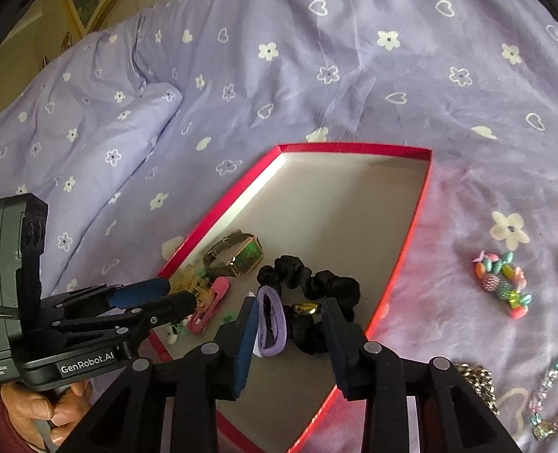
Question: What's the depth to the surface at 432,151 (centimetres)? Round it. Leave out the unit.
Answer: 19

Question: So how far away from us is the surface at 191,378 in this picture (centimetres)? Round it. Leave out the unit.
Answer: 6

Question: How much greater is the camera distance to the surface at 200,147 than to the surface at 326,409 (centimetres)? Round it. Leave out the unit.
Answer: 35

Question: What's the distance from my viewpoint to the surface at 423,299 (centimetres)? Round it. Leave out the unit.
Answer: 14

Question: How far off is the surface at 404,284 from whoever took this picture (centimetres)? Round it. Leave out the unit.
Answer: 15

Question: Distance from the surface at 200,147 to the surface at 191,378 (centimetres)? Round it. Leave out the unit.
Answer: 46

